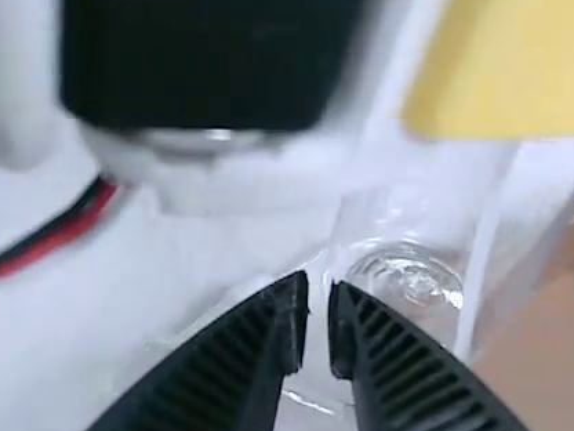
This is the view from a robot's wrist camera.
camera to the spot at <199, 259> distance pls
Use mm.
302 mm.
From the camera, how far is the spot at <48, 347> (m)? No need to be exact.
0.26 m.
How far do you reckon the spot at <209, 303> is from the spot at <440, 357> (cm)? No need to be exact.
19 cm.
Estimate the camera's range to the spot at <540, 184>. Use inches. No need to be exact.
15 in.
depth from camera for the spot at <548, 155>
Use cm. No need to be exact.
39 cm.
